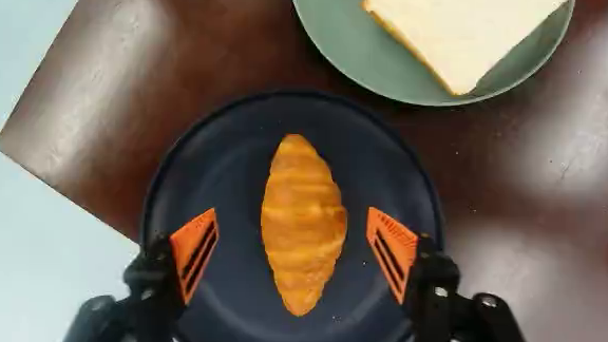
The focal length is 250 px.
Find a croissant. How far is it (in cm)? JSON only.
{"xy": [303, 226], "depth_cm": 17.8}
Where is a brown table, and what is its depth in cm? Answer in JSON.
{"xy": [102, 120], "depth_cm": 23.5}
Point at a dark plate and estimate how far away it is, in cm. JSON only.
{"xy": [229, 331], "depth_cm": 22.2}
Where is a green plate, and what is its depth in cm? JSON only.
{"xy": [329, 25], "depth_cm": 21.9}
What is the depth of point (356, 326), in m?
0.222
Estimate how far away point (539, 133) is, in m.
0.224
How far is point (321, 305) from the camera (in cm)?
22.6
